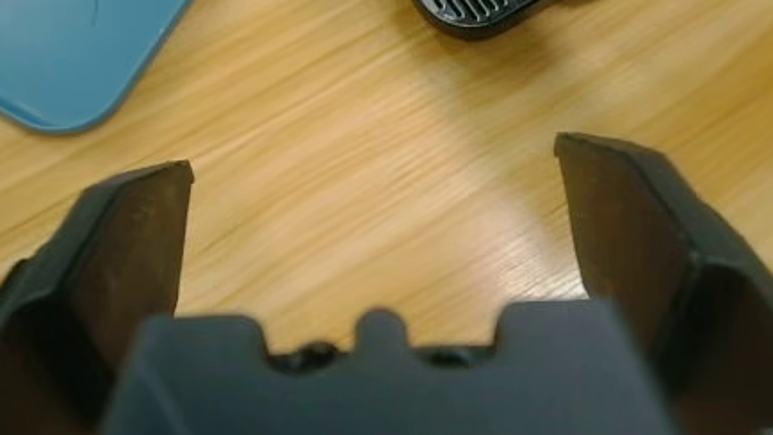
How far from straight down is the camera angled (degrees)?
about 11 degrees
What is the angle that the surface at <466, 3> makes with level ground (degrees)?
about 3 degrees
